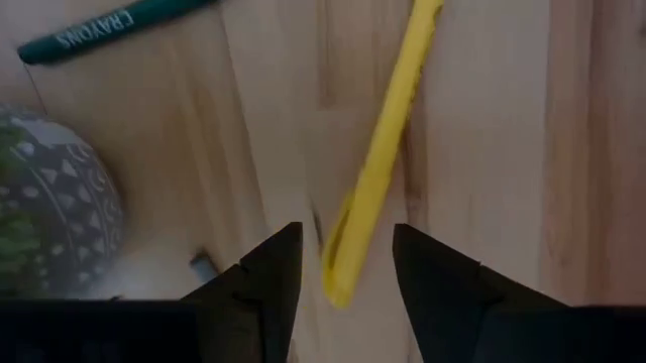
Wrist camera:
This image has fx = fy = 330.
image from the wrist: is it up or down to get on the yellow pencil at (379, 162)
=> up
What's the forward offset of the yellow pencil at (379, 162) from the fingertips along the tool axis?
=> 2.1 cm
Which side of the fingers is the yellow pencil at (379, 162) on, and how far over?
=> 1.0 cm to the right
